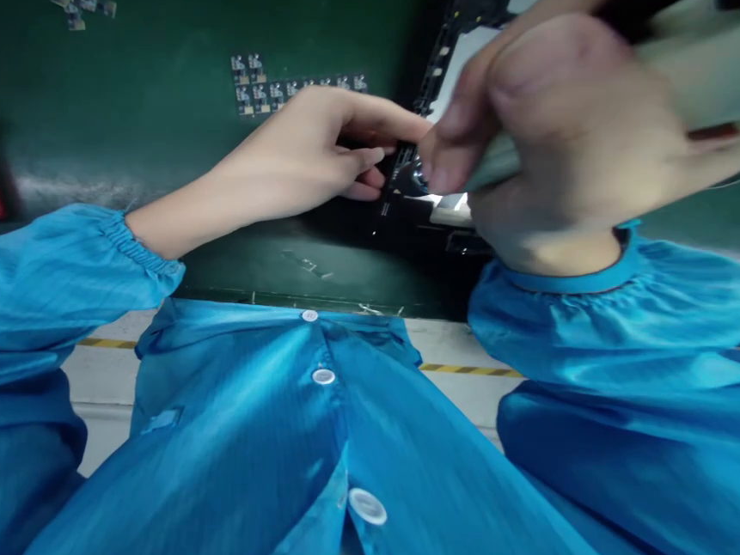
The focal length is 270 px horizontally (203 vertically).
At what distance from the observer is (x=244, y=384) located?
0.700ft

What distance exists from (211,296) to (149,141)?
6.50 inches

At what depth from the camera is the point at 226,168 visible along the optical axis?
11.7 centimetres

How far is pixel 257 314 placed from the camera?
0.338 meters

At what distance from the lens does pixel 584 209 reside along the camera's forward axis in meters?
0.108

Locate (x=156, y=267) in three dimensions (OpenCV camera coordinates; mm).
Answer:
(-116, -7, 122)

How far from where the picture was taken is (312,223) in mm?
215

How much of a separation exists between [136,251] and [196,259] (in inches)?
3.18

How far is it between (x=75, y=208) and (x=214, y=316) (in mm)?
256

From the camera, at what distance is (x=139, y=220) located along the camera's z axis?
0.105 metres

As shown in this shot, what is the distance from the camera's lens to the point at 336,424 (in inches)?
8.48

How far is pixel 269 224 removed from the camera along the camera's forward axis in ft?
0.655

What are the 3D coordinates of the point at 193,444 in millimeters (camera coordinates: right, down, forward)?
(-104, 141, 146)

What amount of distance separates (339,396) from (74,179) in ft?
1.020

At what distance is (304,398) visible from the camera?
228 mm

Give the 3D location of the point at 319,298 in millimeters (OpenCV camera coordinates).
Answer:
(-42, 25, 243)
